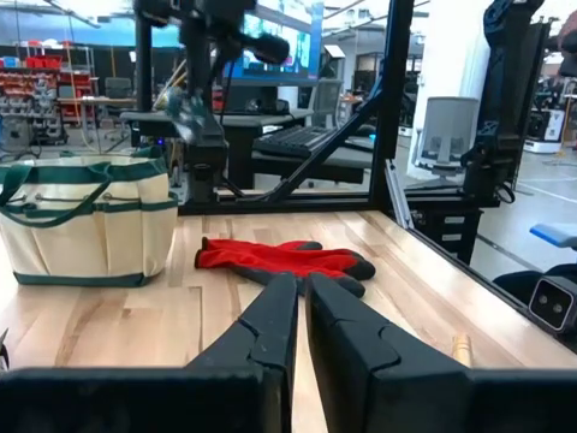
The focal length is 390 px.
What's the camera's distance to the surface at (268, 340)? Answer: 6.6 cm
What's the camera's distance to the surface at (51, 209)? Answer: 36.6 cm
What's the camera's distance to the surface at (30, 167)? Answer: 36.1 cm
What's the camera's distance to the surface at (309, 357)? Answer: 31.4 cm
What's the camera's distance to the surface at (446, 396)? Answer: 4.0 cm
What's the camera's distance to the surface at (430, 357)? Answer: 6.2 cm
